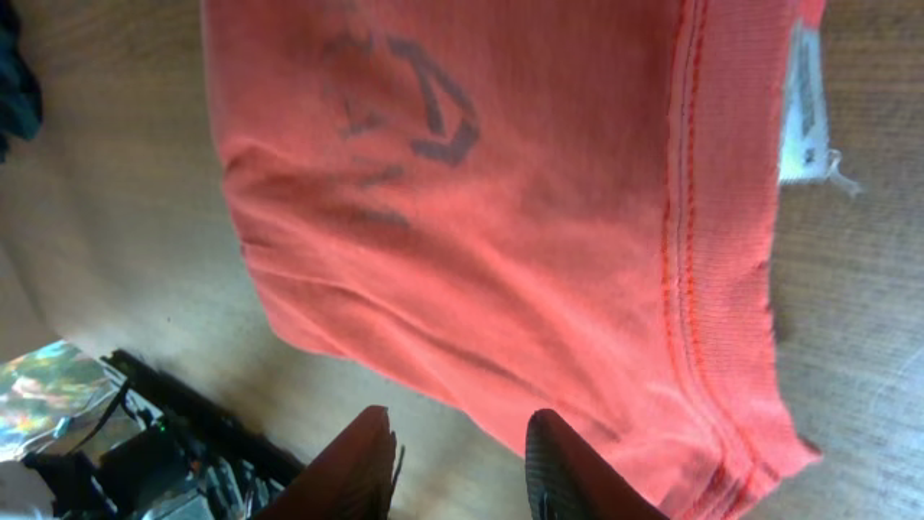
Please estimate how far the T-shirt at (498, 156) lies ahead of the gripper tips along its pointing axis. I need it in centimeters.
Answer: about 9.4 centimeters
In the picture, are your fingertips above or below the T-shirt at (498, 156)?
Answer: below
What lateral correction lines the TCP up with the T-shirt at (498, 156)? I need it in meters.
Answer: 0.014 meters to the right
